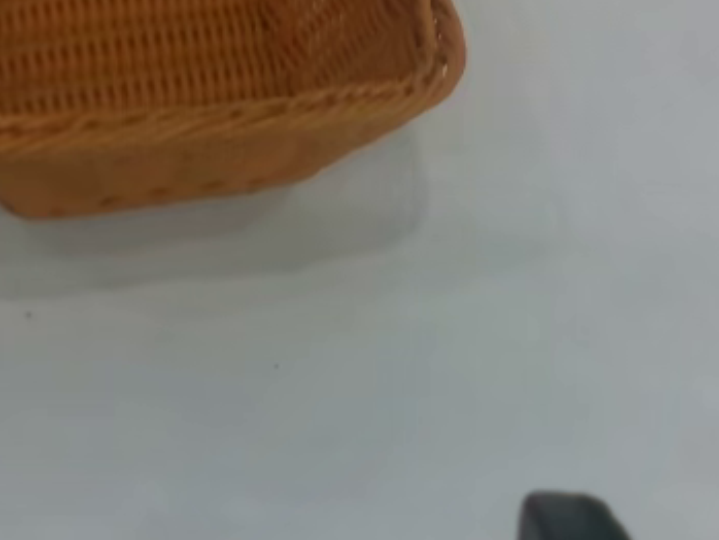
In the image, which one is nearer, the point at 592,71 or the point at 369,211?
the point at 369,211

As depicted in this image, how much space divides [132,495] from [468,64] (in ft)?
0.80

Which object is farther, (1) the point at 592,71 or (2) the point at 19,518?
(1) the point at 592,71

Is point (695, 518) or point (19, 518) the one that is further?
point (695, 518)

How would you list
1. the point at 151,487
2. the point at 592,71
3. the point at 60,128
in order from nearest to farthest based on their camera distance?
the point at 60,128 < the point at 151,487 < the point at 592,71

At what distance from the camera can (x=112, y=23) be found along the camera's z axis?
506 millimetres

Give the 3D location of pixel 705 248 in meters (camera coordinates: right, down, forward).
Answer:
(0.138, -0.009, 0.525)

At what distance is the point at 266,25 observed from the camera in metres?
0.52

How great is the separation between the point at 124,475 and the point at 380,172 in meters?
0.17

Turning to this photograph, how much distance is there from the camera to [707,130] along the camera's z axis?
21.92 inches

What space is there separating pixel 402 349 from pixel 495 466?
5.4 cm

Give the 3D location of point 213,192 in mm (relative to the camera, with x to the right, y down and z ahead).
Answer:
(-55, -29, 471)

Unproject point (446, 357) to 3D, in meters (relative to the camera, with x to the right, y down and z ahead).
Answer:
(0.032, 0.033, 0.475)

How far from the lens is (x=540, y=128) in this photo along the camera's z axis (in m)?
0.54

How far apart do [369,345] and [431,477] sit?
0.05m

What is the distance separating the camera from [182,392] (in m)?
0.44

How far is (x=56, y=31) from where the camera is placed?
497mm

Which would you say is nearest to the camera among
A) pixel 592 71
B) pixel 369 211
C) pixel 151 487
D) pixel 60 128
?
pixel 60 128

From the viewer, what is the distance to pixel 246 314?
0.47 meters

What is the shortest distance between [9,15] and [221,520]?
0.731ft

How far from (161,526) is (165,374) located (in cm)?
5.6

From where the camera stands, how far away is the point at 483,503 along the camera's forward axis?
0.45 meters

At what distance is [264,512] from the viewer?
0.43 m
